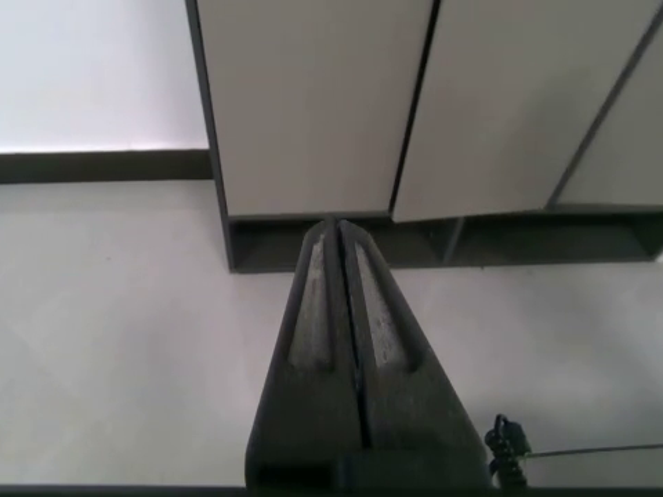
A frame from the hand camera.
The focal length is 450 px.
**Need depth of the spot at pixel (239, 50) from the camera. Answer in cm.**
37.9 cm or so.

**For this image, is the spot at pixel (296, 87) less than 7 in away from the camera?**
no

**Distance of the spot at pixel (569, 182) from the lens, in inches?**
I'd estimate 20.9 in.

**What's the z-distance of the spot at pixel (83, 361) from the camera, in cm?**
Estimated at 49.8 cm.

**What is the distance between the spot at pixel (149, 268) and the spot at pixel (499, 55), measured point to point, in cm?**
roughly 47.8 cm

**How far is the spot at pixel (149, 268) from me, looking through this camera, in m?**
That's 0.598 m.

